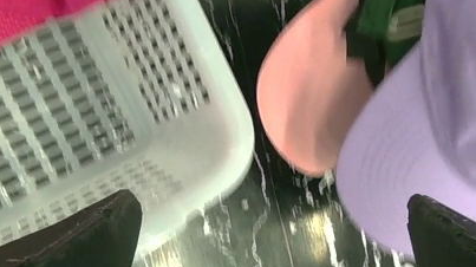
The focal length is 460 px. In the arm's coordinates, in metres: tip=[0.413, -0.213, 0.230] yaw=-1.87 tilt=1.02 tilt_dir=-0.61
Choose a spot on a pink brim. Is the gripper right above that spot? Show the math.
Pink brim: pixel (311, 95)
Spot straight below the gripper: (183, 193)
Gap right in the image ≈ 0.093 m
Gap up in the image ≈ 0.067 m
Image right, in the arm's axes = (cos(yaw), sin(yaw)) = (cos(-1.87), sin(-1.87)) = (-0.295, -0.956)
Image up, in the arm's axes = (-sin(yaw), cos(yaw)) = (0.956, -0.295)
Move = gap right × image right + gap up × image up = 0.093 × (-0.295, -0.956) + 0.067 × (0.956, -0.295) = (0.037, -0.109) m
New position = tip + move = (0.413, -0.213) + (0.037, -0.109) = (0.450, -0.322) m
Distance to move = √(0.037² + (-0.109)²) = 0.115 m
Lined up (within 0.02 m)? 0.115 ≥ 0.02, so no
